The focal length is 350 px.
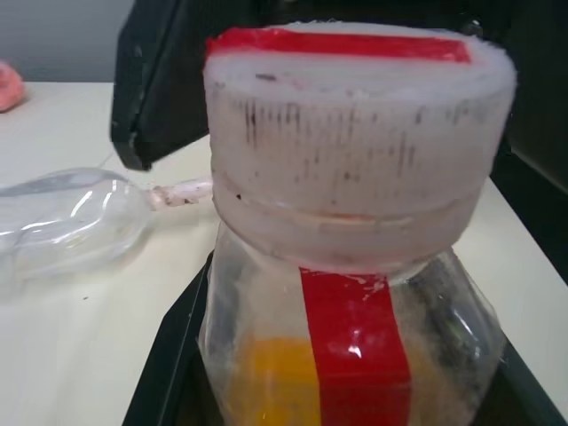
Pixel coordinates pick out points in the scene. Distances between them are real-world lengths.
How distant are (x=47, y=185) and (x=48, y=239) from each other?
3.5 centimetres

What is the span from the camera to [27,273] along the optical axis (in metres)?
0.222

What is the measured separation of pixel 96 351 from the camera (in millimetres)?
195

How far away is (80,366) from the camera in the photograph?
0.188 m

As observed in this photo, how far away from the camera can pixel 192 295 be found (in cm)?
6.9

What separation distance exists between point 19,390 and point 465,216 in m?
0.226

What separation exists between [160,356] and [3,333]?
0.687 ft

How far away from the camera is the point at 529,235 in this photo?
0.883 ft

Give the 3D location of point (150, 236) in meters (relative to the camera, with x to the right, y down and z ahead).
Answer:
(-0.101, 0.016, 0.265)

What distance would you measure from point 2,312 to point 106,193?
98mm

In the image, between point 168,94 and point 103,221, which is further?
point 103,221

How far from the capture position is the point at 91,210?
221 millimetres

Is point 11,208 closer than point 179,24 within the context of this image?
No

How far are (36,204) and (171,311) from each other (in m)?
0.198

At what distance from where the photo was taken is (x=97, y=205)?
0.222m

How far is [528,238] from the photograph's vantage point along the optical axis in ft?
0.878

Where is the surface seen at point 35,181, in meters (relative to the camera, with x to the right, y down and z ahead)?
(-0.161, -0.022, 0.224)

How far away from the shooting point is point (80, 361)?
0.625 ft

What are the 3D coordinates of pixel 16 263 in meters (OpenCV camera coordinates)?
(-0.166, 0.030, 0.214)

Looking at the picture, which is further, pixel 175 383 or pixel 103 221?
pixel 103 221
